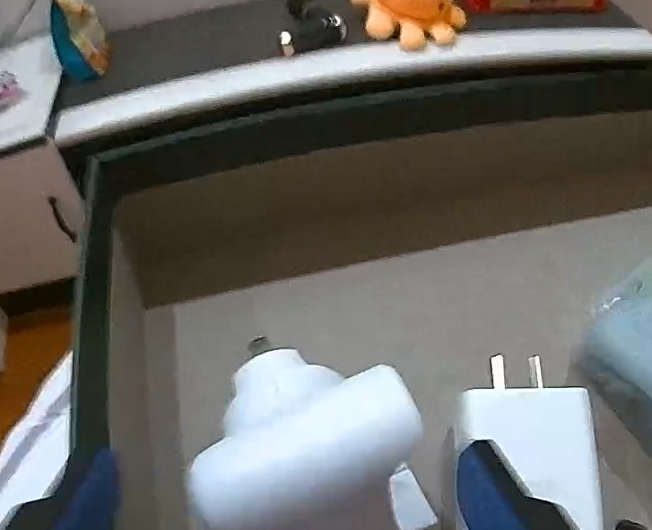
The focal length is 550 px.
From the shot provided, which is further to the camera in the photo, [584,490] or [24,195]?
[24,195]

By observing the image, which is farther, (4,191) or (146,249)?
(4,191)

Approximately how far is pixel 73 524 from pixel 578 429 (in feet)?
0.422

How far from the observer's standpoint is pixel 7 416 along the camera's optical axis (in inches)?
36.80

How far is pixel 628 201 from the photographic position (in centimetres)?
22.2

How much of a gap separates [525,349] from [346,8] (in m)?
0.964

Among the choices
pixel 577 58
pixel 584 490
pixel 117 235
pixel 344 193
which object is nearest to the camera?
pixel 584 490

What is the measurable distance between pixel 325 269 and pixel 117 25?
1.060 meters

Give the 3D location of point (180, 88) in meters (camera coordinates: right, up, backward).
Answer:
(-0.232, 0.290, -0.849)

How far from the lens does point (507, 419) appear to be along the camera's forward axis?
143mm

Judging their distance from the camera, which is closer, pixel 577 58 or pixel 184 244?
pixel 184 244

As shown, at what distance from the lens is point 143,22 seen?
1042 mm

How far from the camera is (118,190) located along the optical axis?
17.8cm

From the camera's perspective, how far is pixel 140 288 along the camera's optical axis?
0.638 ft

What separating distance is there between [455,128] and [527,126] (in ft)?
0.102

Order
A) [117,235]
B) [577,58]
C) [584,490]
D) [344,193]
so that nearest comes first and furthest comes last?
[584,490] < [117,235] < [344,193] < [577,58]

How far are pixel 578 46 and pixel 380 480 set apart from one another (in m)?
1.015

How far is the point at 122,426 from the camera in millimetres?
141

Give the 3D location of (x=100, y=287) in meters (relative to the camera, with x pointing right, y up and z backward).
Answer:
(-0.065, -0.006, -0.152)

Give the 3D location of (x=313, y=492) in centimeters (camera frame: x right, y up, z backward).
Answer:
(-0.2, -4.8, -11.1)

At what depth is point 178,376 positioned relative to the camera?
0.594 feet

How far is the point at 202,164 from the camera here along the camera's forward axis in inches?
7.19

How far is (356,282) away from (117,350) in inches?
3.54
